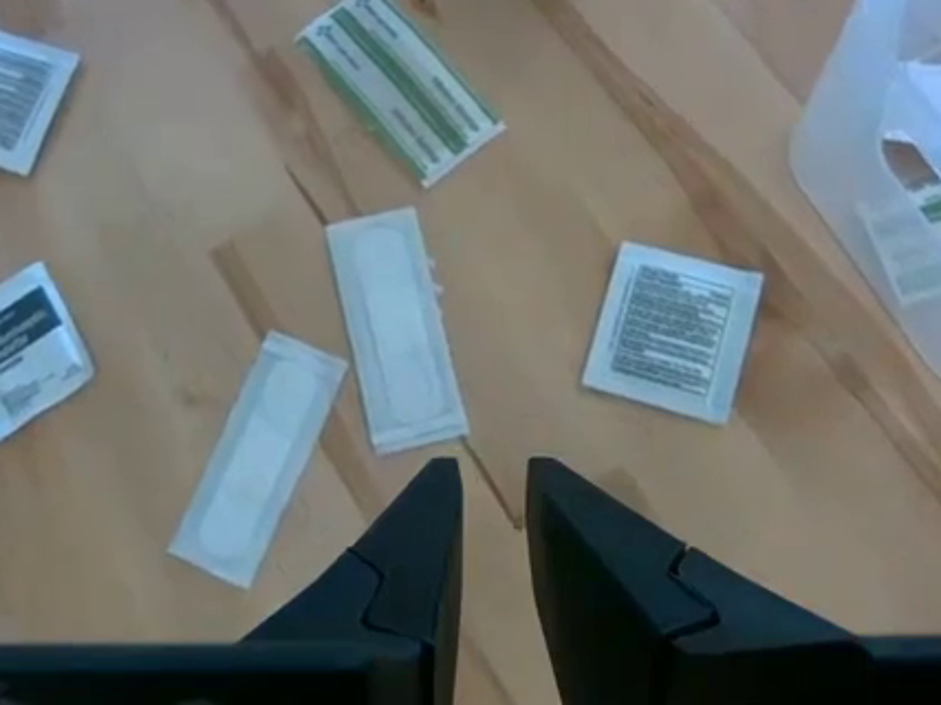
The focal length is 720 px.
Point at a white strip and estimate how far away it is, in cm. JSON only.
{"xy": [278, 415], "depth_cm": 26.5}
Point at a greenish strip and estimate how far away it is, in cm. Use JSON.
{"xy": [338, 80], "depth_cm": 28.7}
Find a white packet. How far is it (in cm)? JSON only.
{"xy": [14, 342], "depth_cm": 28.1}
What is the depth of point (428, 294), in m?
0.267
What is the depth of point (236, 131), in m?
0.288
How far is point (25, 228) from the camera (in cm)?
29.0
